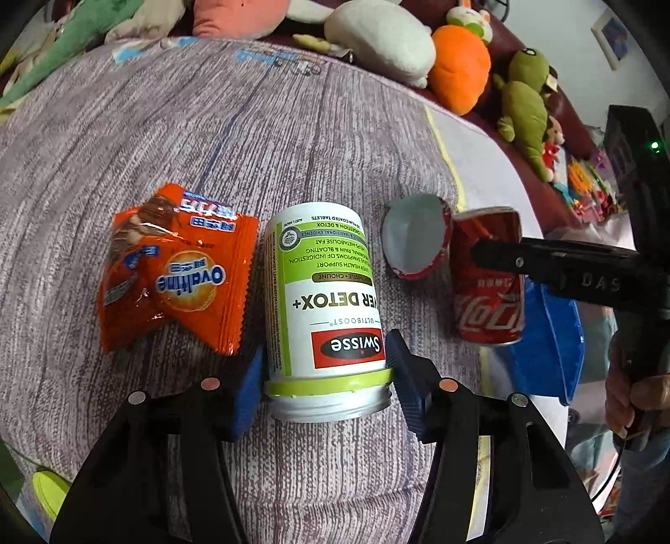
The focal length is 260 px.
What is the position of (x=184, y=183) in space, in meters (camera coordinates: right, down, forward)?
(-0.101, -0.062, 0.153)

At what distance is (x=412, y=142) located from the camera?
273 millimetres

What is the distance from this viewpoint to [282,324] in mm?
94

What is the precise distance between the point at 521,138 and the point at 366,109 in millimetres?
787

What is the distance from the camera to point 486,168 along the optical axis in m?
0.330

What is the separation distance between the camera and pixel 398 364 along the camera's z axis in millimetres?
94

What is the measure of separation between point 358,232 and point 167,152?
0.163 metres

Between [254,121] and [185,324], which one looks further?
[254,121]

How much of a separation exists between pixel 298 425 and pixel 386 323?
0.087 metres

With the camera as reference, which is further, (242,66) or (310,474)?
(242,66)

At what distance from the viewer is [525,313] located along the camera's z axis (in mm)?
176

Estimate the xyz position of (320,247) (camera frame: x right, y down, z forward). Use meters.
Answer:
(-0.003, -0.010, 0.100)

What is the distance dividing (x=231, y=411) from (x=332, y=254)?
2.65 inches

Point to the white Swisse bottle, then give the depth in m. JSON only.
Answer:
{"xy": [327, 301], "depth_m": 0.093}

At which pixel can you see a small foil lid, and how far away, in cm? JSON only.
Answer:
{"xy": [414, 238], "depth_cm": 17.4}

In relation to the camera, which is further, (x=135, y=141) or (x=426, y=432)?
(x=135, y=141)

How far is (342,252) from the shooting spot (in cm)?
10.2

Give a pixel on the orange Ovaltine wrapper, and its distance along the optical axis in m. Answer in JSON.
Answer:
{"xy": [176, 268], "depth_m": 0.100}

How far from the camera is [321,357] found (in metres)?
0.086

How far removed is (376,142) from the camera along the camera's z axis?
243 millimetres

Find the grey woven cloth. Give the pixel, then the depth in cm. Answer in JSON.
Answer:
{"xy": [209, 138], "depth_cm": 17.5}

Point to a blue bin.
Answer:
(557, 347)
